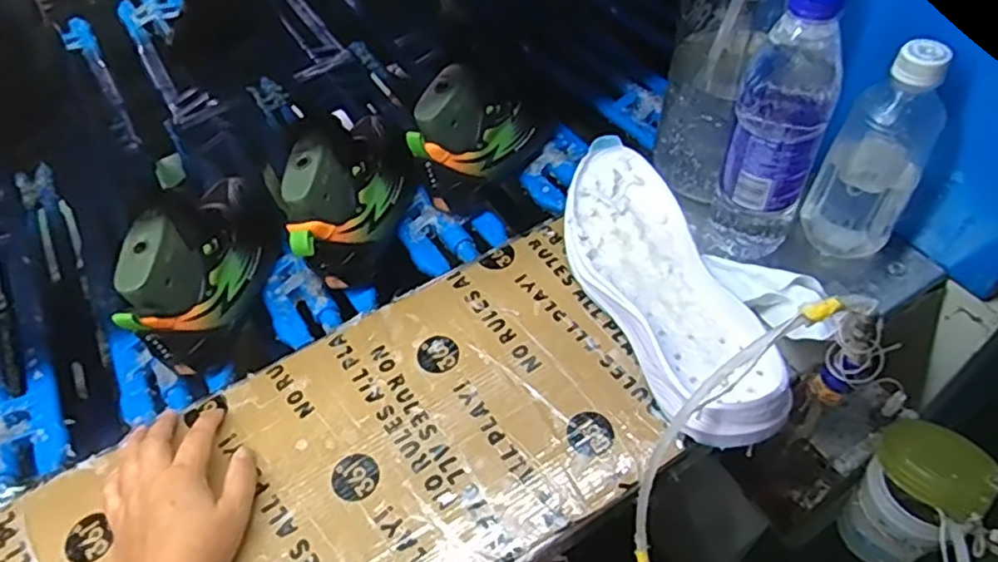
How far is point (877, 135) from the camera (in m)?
0.467
